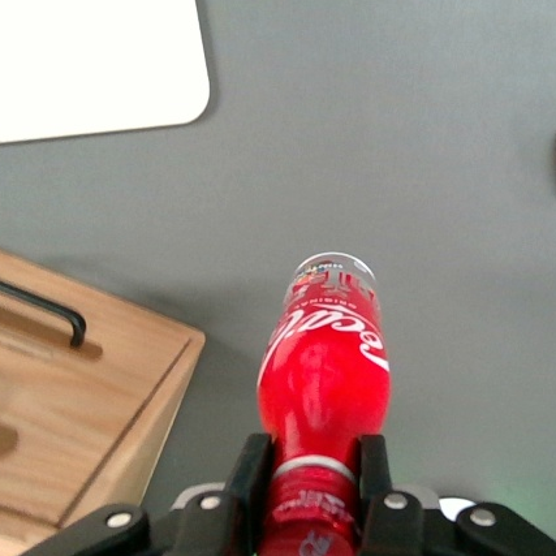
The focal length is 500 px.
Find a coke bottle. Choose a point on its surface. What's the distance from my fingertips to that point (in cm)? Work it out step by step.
Where the fingertips would meet: pixel (309, 463), depth ≈ 15.5 cm
Coke bottle: pixel (322, 369), depth ≈ 17.4 cm
Forward = object depth - fingertip depth = 17.4 - 15.5 = 1.9 cm
Right of the fingertips ≈ 0.3 cm
Down from the fingertips ≈ -2.6 cm
Total distance = √(forward² + right² + down²) = √(1.9² + 0.3² + (-2.6)²) = 3.2 cm
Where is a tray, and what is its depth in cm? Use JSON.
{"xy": [50, 56], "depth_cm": 50.2}
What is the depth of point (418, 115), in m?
0.529
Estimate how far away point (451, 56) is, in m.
0.511
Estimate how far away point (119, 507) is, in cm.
10.8
